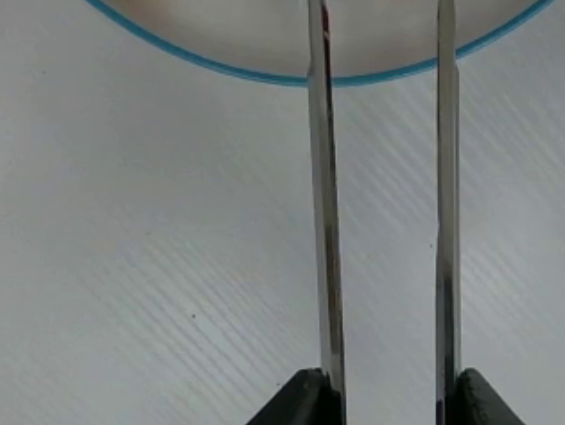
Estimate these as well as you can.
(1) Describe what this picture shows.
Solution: Two thin metal gripper fingers with black mounts reach over a pale, faintly striped surface toward a light-coloured round dish with a blue rim.
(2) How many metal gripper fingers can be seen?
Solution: There are two metal gripper fingers.
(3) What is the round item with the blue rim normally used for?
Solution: Holding or serving food
(4) How far back from the lens is the plate seen at (339, 36)? Use a full sentence.
Solution: The camera depth at the plate seen at (339, 36) is 21.6 cm.
